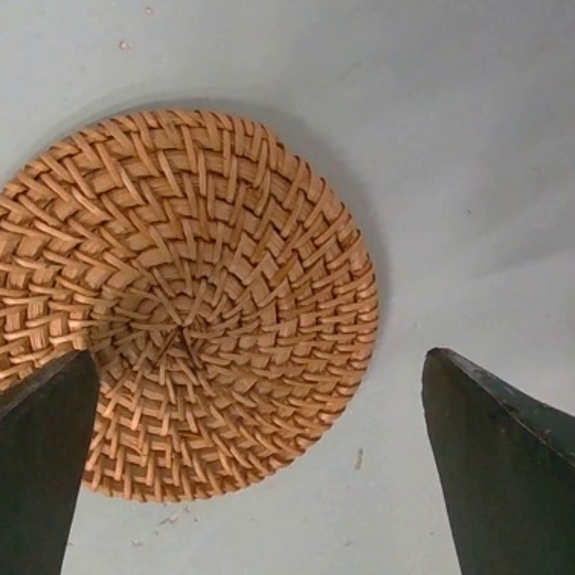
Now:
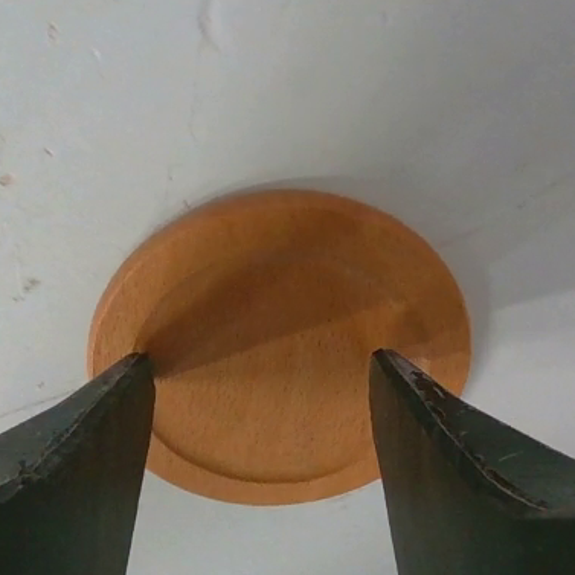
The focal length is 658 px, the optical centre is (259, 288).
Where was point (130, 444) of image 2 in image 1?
on the gripper
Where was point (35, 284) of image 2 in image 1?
out of view
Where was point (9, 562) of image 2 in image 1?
on the gripper
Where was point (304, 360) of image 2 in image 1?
out of view
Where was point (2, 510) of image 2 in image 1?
on the gripper
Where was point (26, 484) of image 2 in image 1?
on the gripper
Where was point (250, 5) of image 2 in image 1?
out of view
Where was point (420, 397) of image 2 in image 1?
on the gripper
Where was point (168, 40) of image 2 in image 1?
out of view
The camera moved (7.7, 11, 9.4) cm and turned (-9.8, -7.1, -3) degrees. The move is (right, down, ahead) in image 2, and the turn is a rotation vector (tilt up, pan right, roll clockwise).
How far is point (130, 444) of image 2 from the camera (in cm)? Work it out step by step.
In image 1: it moves with the camera, so can't triangulate
Depth ≈ 12.2 cm
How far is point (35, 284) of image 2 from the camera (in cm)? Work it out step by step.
In image 1: out of view, so can't triangulate
Depth ≈ 14.6 cm
